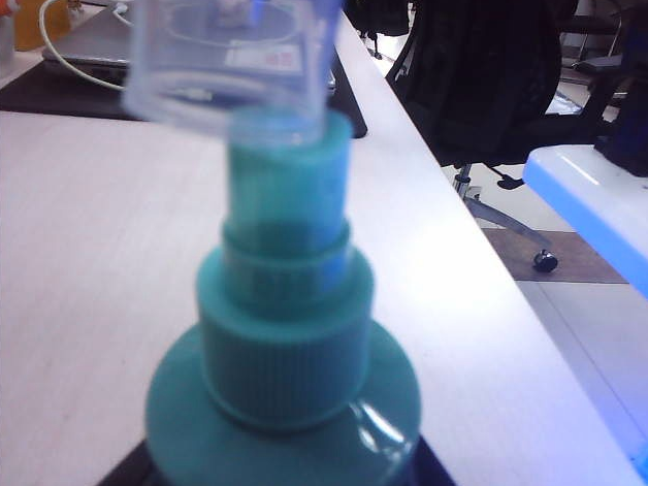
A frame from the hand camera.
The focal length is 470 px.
What is the Euclidean distance between the surface at (535,265) and the surface at (460,431)? -> I'd say 150.5 cm.
Order the surface at (24,325) and the surface at (496,461) by distance to the camera: which is closest? -> The surface at (496,461) is nearer.
How far off is the surface at (535,265) from whoever took this picture? -> Maybe 151.9 cm.
